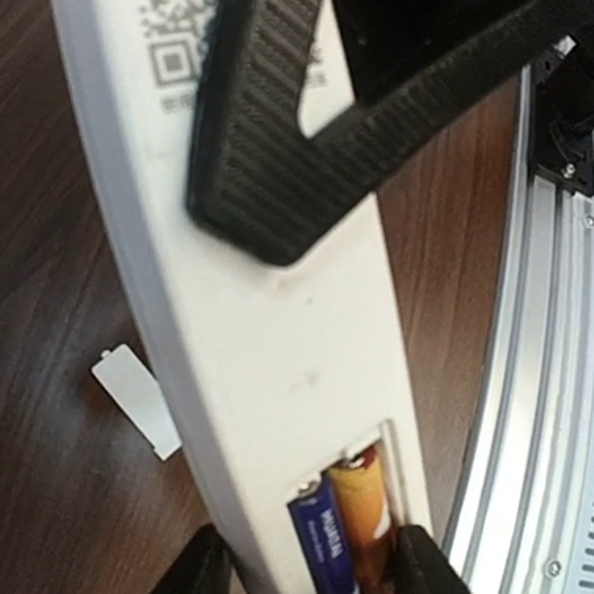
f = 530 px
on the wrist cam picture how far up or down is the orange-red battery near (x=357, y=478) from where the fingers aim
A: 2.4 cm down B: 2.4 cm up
B
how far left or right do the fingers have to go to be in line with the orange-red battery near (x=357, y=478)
0.7 cm right.
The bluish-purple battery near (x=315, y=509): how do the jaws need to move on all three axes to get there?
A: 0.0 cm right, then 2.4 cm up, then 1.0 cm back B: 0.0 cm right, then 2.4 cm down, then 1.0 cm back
A
